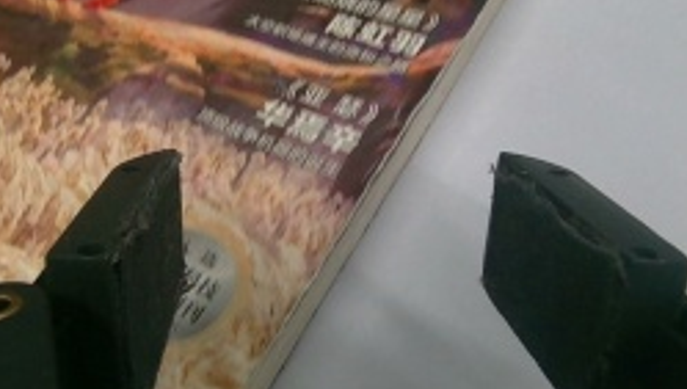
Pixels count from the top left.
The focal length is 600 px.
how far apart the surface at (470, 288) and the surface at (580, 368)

approx. 2.0 in

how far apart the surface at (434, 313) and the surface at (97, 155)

approx. 3.2 in

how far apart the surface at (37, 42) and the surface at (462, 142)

approx. 4.4 in

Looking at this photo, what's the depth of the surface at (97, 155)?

approx. 5.1 in

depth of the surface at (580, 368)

approx. 3.0 in

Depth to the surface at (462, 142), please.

approx. 5.8 in

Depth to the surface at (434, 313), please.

approx. 4.8 in

